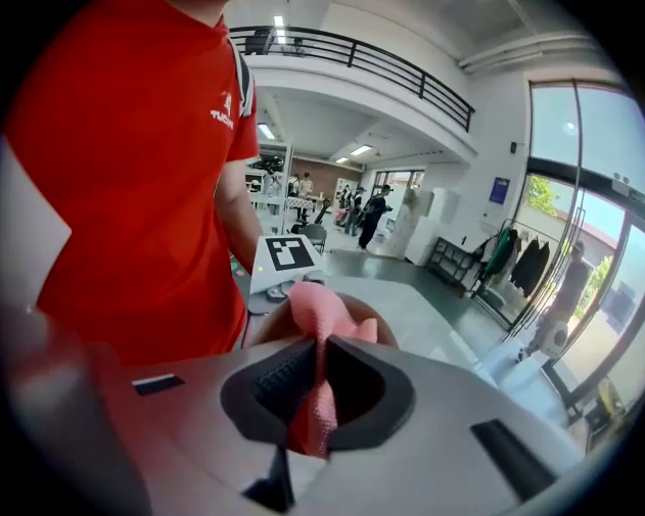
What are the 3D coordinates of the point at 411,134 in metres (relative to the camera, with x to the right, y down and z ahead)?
(1.833, -2.570, 2.405)

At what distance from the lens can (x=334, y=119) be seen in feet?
8.623

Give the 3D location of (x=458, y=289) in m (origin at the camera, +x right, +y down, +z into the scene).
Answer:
(2.531, 0.590, 2.276)

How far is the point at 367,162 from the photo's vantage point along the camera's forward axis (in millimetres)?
5443

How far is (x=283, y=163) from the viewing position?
217.5cm

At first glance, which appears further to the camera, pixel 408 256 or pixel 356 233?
pixel 356 233

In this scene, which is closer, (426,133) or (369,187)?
(426,133)

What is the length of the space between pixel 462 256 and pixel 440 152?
2.484 m

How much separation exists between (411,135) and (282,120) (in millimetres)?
2985

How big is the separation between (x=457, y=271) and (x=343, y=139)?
4297 mm

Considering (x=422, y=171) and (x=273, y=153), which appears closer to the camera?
(x=273, y=153)

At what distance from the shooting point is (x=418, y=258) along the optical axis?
2899mm

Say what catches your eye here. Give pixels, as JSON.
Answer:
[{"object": "pink cloth", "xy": [320, 315]}]

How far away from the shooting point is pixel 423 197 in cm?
291.3

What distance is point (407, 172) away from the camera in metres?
4.240

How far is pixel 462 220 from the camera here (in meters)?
2.313

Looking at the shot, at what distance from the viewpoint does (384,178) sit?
5.352m

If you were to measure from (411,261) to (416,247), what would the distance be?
31.6cm
